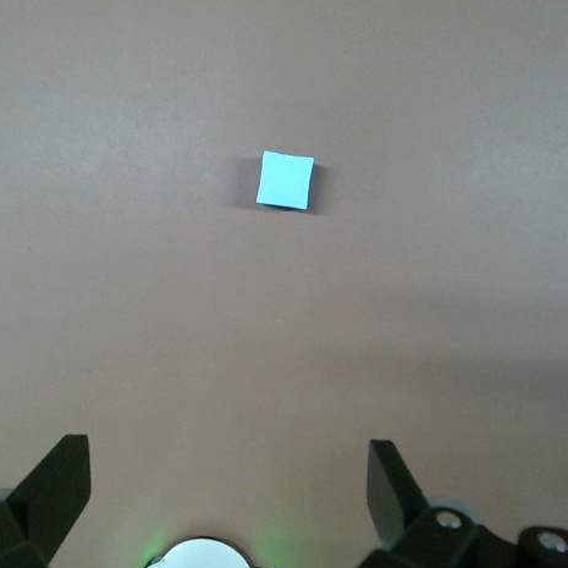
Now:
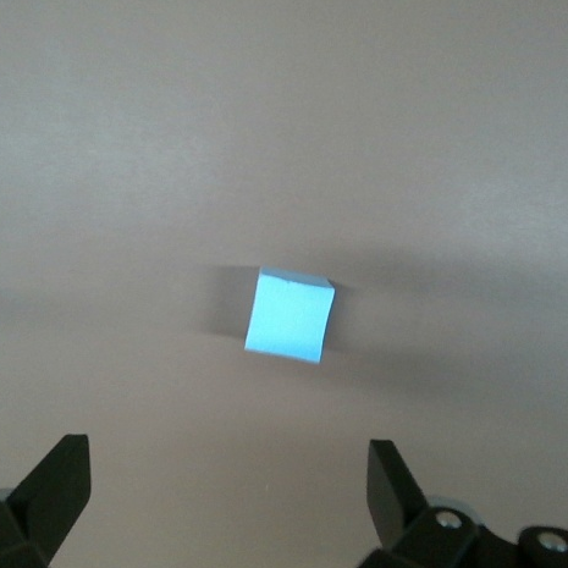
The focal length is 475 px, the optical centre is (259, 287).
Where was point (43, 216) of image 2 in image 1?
[117, 133]
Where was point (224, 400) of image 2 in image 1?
[246, 254]
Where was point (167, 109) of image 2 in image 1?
[196, 51]
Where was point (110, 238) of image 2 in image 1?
[163, 144]
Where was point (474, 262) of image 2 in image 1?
[415, 141]
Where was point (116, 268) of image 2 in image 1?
[168, 164]
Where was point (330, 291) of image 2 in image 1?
[311, 158]
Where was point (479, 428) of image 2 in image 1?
[430, 264]
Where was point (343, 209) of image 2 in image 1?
[320, 111]
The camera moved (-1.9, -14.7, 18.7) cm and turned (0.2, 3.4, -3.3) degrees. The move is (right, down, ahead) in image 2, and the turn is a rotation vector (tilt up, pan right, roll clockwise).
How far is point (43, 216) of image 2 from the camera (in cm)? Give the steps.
In image 1: (117, 133)
Lens distortion: small
Without the rotation = (117, 133) rotated by (-0.2, -3.4, 3.3) degrees = (95, 123)
Parallax in y = 123 - 216 = -93 px
Pixels from centre = 123 - 287 = -164 px
Depth = (focal length · move down - pixels from centre · move ahead) / parallax = (475 · (-14.7) - (-164) · 18.7) / (-93) = (-6982.5 - (-3066.8)) / (-93) = -3915.7 / (-93) = 42.1 cm
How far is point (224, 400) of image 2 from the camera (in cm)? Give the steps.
In image 1: (246, 254)
Lens distortion: small
Without the rotation = (246, 254) rotated by (-0.2, -3.4, 3.3) degrees = (220, 254)
Parallax in y = 254 - 400 = -146 px
Pixels from centre = 254 - 287 = -33 px
Depth = (focal length · move down - pixels from centre · move ahead) / parallax = (475 · (-14.7) - (-33) · 18.7) / (-146) = (-6982.5 - (-617.1)) / (-146) = -6365.4 / (-146) = 43.6 cm
